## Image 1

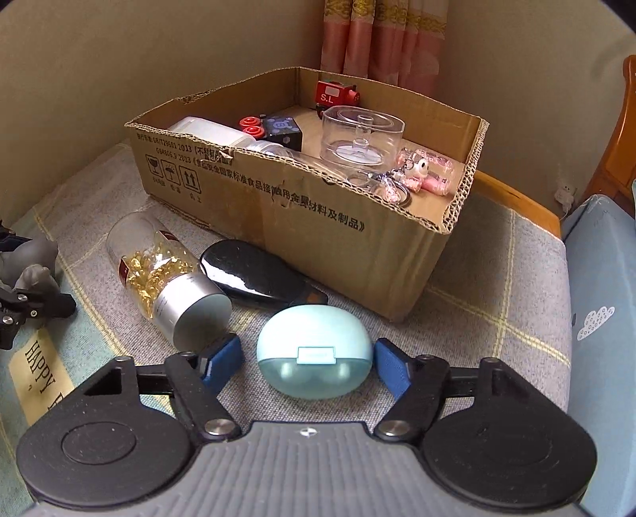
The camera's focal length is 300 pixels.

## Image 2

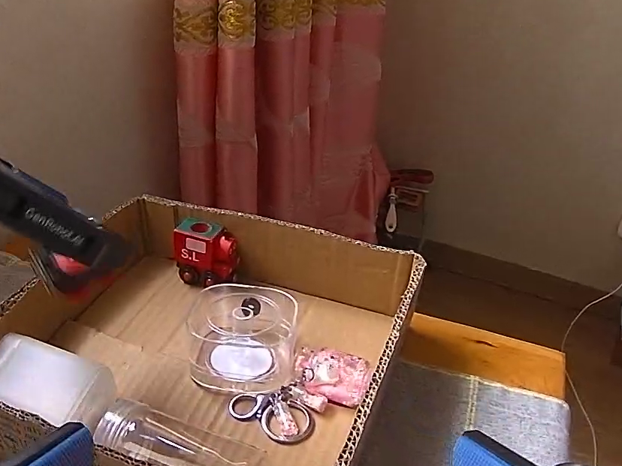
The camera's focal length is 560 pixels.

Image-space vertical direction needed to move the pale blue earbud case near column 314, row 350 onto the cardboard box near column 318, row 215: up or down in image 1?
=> up
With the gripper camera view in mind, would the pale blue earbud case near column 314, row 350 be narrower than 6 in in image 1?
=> yes
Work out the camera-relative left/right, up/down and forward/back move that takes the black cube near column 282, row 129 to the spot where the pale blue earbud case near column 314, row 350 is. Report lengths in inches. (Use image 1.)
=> right 1.0, down 6.3, back 3.7
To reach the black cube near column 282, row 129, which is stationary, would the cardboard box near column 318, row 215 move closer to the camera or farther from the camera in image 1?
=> farther
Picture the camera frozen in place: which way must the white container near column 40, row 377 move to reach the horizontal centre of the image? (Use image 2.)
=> right
